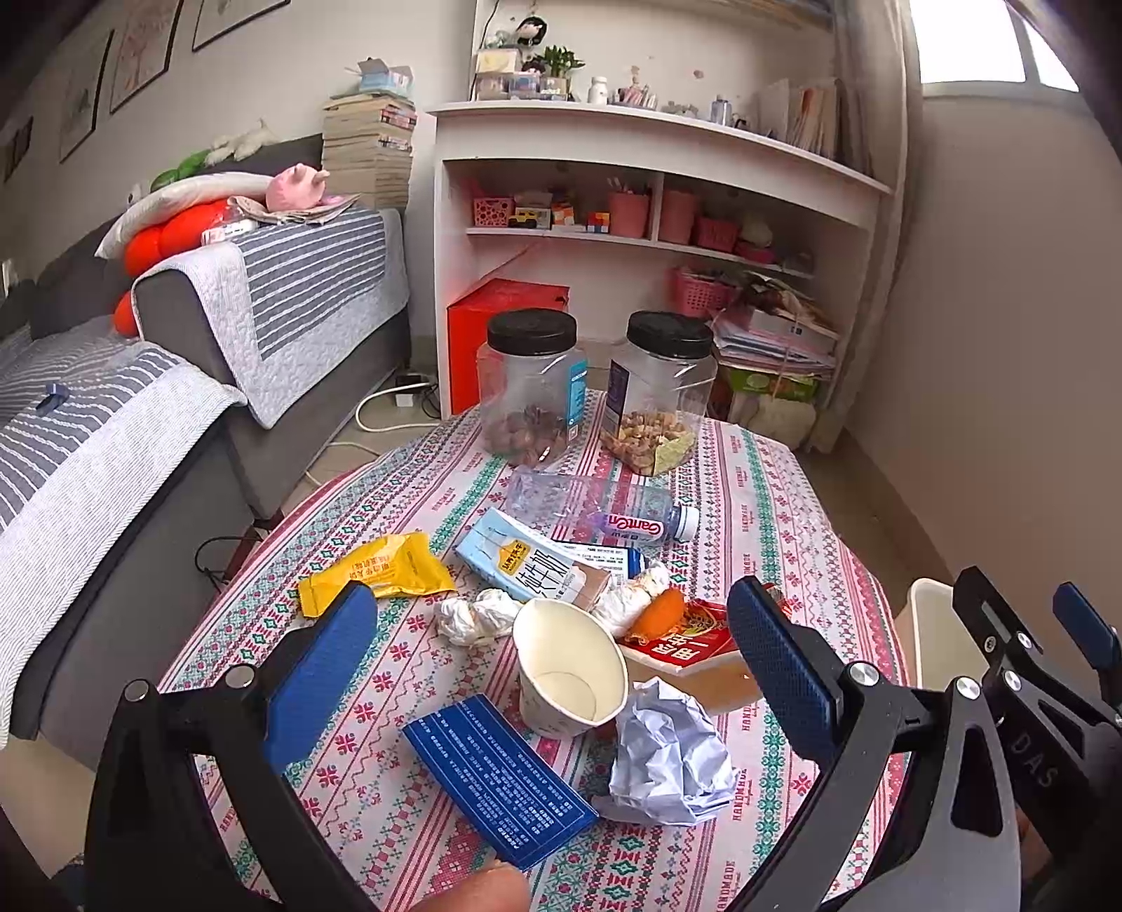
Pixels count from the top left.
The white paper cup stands 8cm high.
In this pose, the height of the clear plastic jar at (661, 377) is 16cm.
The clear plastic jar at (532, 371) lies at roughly 41cm from the camera.
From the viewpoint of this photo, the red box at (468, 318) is 93cm away.
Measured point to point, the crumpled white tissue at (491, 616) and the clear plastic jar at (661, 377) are 28cm apart.
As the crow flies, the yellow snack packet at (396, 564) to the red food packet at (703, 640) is 25cm.
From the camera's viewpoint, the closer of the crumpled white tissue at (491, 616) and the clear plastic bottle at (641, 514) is the crumpled white tissue.
